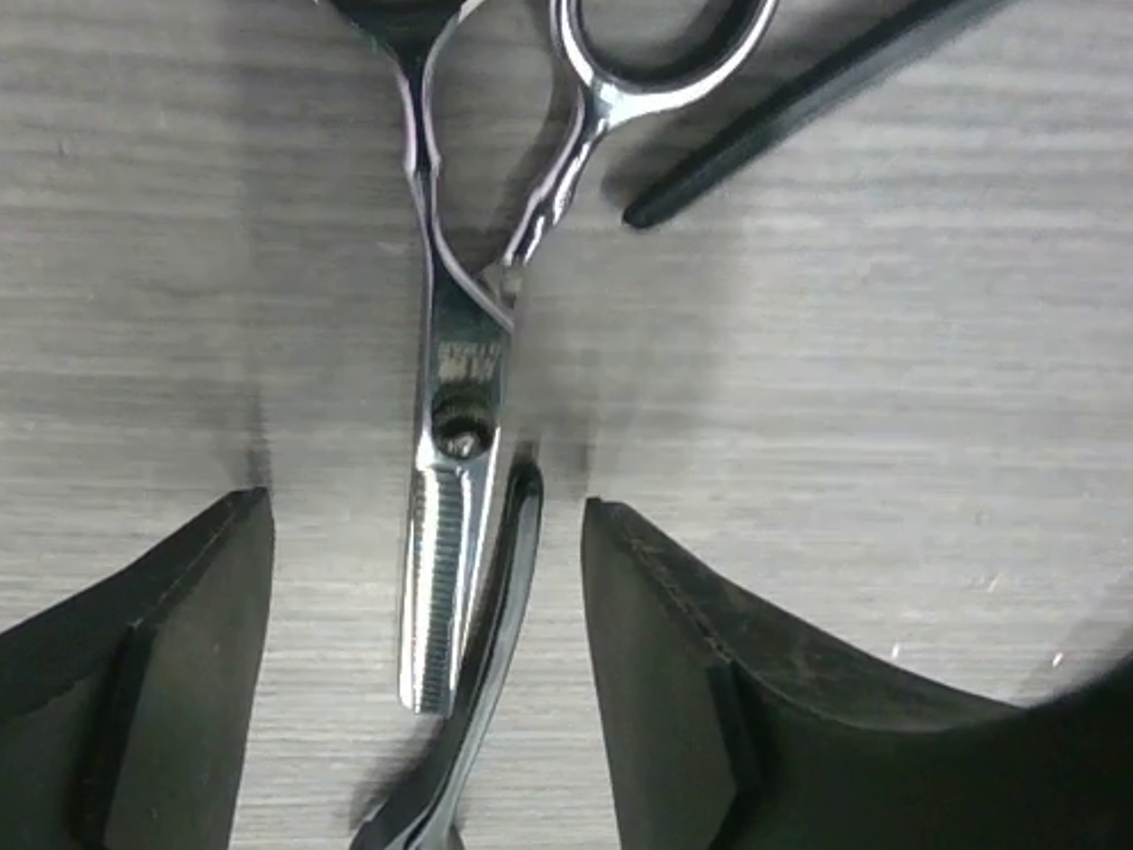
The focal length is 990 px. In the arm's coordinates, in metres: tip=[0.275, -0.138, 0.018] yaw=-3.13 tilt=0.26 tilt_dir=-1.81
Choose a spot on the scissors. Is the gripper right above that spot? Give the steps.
Scissors: pixel (624, 92)
Where the gripper would land: (419, 513)
Gap right in the image ≈ 0.026 m
Gap up in the image ≈ 0.063 m
Image right, in the arm's axes = (cos(yaw), sin(yaw)) = (cos(-3.13), sin(-3.13)) = (-1.000, -0.012)
Image up, in the arm's axes = (-sin(yaw), cos(yaw)) = (0.012, -1.000)
Move = gap right × image right + gap up × image up = 0.026 × (-1.000, -0.012) + 0.063 × (0.012, -1.000) = (-0.025, -0.063) m
Target = tip + move = (0.275, -0.138) + (-0.025, -0.063) = (0.250, -0.201) m
Length of the move = √((-0.025)² + (-0.063)²) = 0.068 m
Lined up (within 0.02 m)? 0.068 ≥ 0.02, so no
